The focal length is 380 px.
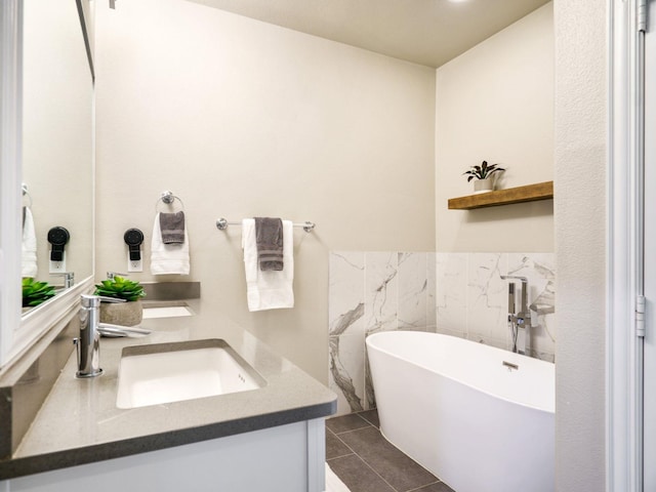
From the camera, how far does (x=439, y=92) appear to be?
10.3 ft

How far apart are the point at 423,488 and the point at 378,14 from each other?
2.69 meters

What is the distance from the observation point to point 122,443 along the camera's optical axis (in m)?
0.60

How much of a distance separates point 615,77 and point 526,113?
1.47 m

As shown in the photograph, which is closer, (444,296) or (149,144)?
(149,144)

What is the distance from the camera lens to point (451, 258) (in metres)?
3.00

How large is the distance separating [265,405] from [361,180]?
2239 mm

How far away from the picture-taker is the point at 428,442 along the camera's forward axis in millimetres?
2004

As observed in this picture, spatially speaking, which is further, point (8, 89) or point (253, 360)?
point (253, 360)

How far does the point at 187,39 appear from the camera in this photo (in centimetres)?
227

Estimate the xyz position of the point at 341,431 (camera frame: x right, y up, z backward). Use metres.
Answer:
(0.09, -1.20, -2.48)

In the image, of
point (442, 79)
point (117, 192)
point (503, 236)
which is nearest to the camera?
point (117, 192)

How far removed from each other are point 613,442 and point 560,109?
3.33 feet

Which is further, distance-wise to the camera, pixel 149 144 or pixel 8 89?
pixel 149 144

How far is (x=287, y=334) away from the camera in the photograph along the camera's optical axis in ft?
8.31

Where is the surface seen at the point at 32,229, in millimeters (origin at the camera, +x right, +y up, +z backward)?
(-606, 35, -784)

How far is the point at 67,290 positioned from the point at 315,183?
1737mm

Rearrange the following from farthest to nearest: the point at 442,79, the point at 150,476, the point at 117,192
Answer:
the point at 442,79 → the point at 117,192 → the point at 150,476

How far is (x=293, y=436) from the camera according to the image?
747mm

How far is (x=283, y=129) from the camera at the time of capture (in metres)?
2.55

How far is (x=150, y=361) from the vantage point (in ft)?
3.96

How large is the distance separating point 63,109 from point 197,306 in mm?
1131

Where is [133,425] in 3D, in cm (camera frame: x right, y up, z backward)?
(-33, -31, -65)
